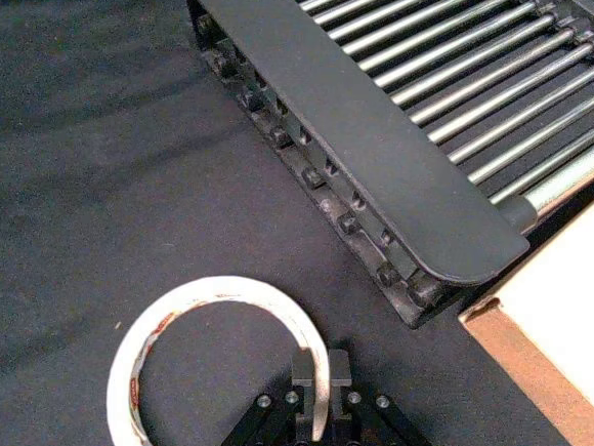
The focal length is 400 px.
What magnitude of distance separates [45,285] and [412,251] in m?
0.18

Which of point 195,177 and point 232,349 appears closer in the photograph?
point 232,349

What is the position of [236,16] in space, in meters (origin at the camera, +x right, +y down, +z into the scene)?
(-0.023, -0.078, 0.156)

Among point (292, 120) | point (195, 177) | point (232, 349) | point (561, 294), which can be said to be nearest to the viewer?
point (561, 294)

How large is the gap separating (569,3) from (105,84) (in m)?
0.31

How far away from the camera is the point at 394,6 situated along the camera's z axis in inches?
10.53

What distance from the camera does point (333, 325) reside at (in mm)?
187

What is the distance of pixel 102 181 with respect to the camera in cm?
22.6

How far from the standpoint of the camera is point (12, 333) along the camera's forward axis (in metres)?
0.19

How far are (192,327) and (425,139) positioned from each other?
0.13 metres

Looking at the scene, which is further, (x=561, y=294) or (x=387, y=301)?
(x=387, y=301)

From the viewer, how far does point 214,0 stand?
0.527 feet

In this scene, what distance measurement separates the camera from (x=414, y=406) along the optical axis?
17.1cm

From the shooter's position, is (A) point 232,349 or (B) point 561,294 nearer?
(B) point 561,294

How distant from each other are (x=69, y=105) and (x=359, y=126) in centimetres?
20.6

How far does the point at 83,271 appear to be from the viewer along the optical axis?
201 millimetres

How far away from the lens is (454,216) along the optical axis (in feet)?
0.38

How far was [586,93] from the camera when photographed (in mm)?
248

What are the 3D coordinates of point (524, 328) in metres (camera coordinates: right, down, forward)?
(0.087, 0.040, 0.150)

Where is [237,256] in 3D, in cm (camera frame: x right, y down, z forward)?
(-3.0, 1.7, 20.4)

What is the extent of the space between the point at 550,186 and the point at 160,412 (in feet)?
0.57

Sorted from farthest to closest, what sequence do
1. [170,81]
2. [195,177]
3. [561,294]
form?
[170,81] > [195,177] > [561,294]

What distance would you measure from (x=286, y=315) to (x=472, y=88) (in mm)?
169
